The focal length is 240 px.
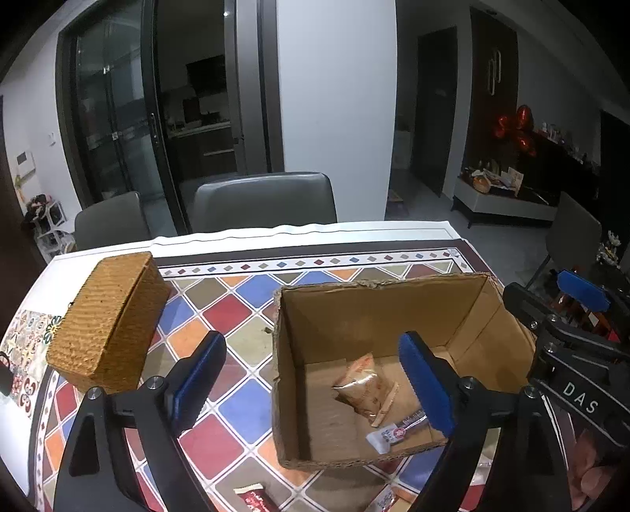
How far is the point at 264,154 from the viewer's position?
1.230m

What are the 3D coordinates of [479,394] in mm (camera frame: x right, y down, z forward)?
(60, 45, 63)

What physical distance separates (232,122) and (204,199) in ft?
3.221

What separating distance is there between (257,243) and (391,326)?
14.56 inches

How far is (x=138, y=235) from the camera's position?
643 mm

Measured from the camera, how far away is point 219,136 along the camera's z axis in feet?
8.663

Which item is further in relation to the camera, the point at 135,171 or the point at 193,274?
the point at 135,171

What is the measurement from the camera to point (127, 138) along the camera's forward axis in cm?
103.4

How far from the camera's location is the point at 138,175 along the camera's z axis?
1.215 metres

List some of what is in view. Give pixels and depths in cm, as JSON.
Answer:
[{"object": "woven lidded basket", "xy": [106, 319], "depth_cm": 24.6}, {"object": "table", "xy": [244, 236], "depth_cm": 55.4}, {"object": "crinkled gold biscuit packet", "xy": [364, 387], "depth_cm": 23.9}]

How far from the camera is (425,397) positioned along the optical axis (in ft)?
0.260

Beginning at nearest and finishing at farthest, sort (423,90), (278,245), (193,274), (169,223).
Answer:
(193,274) < (278,245) < (169,223) < (423,90)

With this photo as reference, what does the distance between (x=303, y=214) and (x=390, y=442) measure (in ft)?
1.708

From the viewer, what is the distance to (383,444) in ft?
0.667

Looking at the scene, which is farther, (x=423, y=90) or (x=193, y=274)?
(x=423, y=90)

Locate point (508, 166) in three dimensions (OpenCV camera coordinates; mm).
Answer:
(2092, -1077, 1766)

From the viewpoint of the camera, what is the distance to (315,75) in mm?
891

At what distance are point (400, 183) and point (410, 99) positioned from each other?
4.325 feet
